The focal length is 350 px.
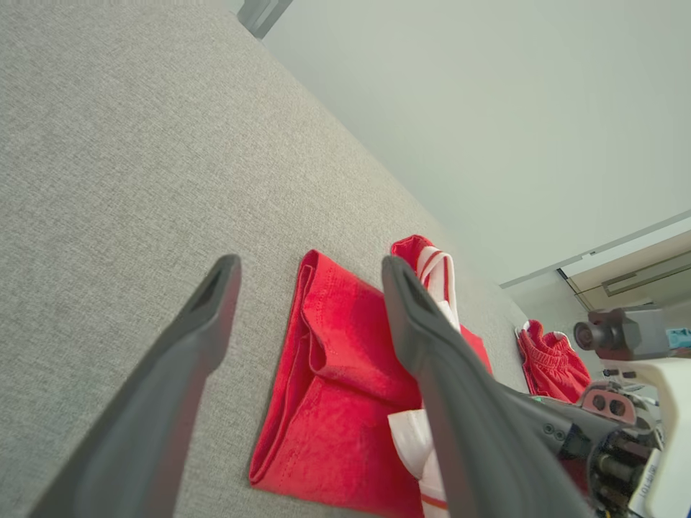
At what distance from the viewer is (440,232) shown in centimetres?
52.2

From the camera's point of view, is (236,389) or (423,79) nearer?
(236,389)

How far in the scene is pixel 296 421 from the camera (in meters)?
0.194

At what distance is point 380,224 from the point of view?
0.364 meters

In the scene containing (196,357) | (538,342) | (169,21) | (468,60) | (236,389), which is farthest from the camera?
(468,60)

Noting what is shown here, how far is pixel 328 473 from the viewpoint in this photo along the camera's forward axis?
0.202 m

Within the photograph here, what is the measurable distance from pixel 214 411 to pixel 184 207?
0.374 feet

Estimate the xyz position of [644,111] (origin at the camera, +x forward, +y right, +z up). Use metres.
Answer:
(0.695, 0.561, 0.278)

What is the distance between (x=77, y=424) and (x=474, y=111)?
0.805 meters

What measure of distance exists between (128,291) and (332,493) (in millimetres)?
158

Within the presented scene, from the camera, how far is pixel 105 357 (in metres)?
0.145

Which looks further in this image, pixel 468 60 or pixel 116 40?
pixel 468 60

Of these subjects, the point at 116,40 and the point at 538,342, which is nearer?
the point at 116,40

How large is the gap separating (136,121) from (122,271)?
98 millimetres

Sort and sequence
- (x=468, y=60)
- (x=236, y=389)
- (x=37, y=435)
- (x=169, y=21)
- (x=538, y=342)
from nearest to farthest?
1. (x=37, y=435)
2. (x=236, y=389)
3. (x=169, y=21)
4. (x=538, y=342)
5. (x=468, y=60)

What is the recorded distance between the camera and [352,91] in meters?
0.722

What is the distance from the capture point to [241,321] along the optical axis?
7.79 inches

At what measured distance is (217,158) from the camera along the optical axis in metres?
0.229

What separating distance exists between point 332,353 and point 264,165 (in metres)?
0.150

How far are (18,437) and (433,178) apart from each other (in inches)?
33.57

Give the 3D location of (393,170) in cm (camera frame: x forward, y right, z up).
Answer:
(84.7, 11.4, 21.2)

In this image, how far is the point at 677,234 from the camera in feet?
9.344

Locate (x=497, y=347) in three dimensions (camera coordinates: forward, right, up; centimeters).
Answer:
(46.0, 18.6, -10.8)
